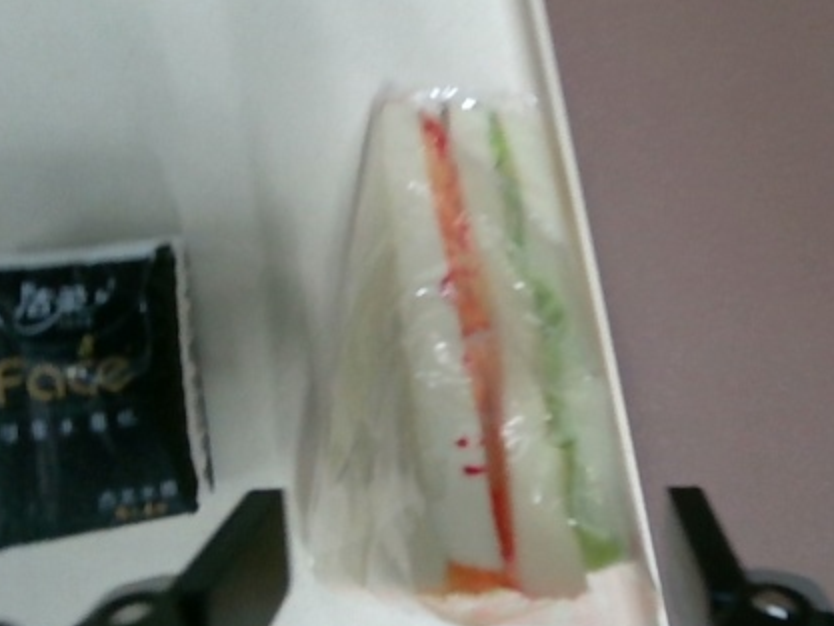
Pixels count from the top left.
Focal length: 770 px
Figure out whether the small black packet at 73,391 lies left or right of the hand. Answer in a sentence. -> For alignment with the small black packet at 73,391, the direction of travel is left.
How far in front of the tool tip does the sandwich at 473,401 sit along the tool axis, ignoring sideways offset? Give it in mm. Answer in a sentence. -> The sandwich at 473,401 lies ahead of the gripper tips, along the gripper axis, by 51 millimetres.
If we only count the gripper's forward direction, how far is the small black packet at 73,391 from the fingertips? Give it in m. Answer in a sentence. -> The forward offset of the small black packet at 73,391 from the gripper's fingertips along the tool axis is 0.039 metres.
